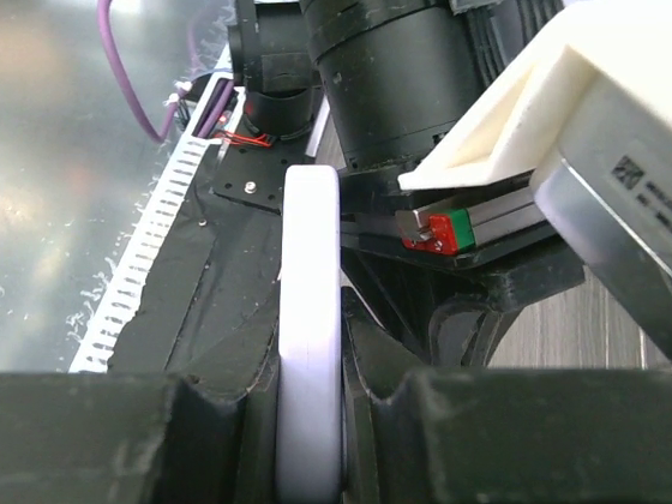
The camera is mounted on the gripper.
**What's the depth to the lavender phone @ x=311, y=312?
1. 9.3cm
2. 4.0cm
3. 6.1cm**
1. 9.3cm

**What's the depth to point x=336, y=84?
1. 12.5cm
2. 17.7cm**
1. 12.5cm

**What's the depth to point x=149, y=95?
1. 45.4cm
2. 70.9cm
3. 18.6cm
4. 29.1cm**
1. 45.4cm

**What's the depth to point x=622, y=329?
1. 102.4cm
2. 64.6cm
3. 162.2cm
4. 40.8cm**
4. 40.8cm

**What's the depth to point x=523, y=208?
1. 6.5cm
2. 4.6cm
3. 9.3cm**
3. 9.3cm

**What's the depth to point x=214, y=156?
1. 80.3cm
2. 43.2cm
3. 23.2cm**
2. 43.2cm

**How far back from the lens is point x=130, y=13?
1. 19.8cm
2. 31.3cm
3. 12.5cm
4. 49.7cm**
4. 49.7cm

